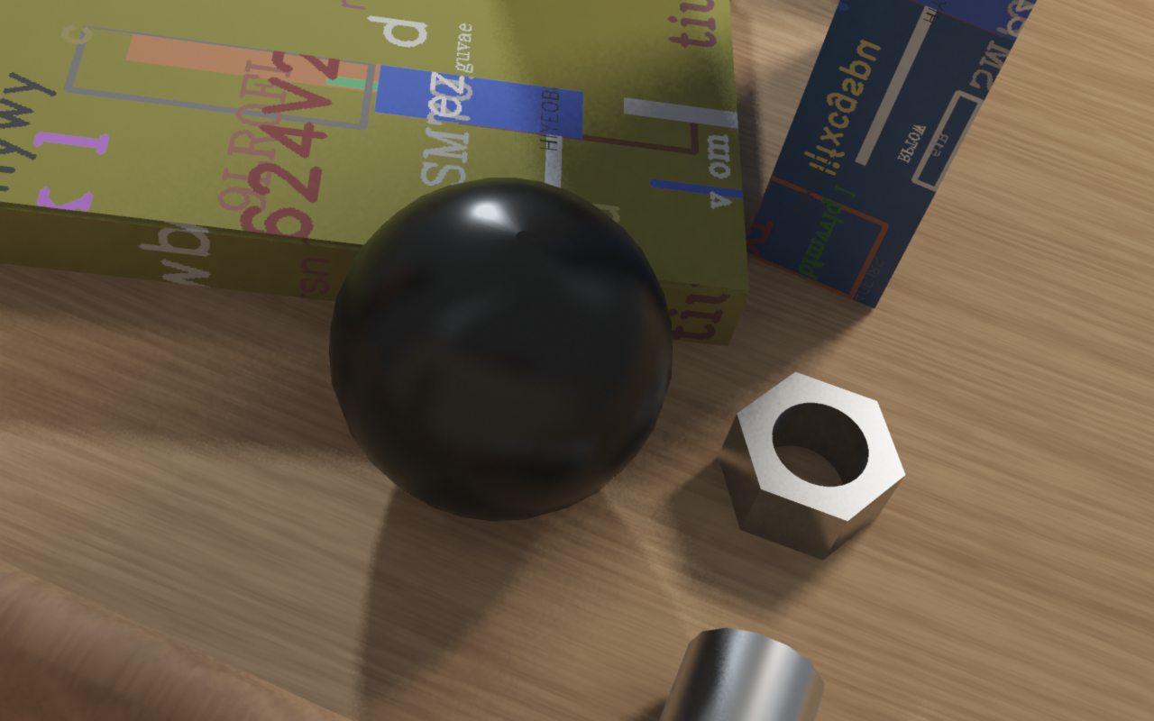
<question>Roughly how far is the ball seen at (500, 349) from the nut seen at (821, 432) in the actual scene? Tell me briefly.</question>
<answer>About 9.6 cm, straight-line.</answer>
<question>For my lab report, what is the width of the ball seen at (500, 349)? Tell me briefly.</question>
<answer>Close to 6.4 cm.</answer>
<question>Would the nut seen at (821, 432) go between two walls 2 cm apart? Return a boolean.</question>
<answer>False</answer>
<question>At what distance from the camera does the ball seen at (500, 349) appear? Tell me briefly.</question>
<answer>Looks like 26.0 cm.</answer>
